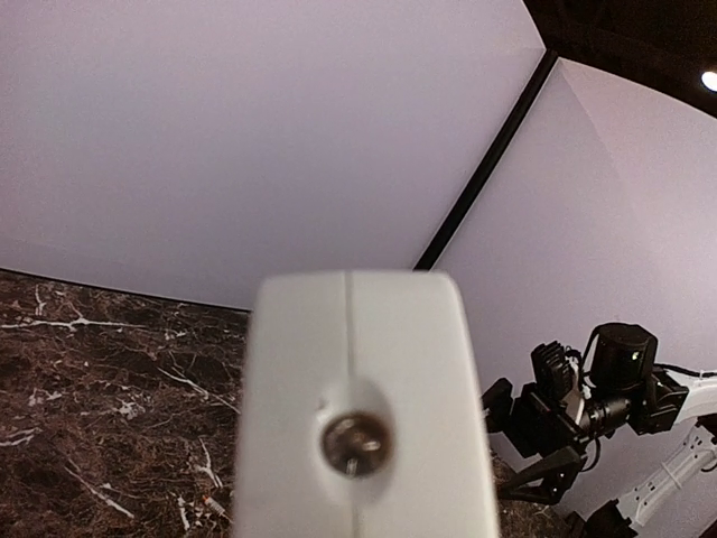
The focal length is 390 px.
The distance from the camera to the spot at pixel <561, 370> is 0.286 m.
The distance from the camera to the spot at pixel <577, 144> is 0.813 m.
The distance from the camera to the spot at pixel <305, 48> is 0.547 m.
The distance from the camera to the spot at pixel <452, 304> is 0.076 m.
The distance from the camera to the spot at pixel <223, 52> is 0.479 m.
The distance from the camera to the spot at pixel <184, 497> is 0.329 m.
